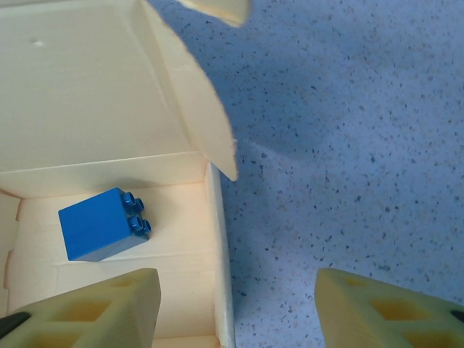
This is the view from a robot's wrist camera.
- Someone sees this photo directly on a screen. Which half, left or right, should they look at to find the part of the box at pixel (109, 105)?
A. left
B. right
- A
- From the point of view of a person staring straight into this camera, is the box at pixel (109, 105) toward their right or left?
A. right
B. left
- A
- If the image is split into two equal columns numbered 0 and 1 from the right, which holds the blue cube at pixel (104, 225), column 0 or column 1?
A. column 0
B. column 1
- B
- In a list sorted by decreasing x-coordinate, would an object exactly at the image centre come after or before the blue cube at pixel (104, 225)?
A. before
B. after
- A
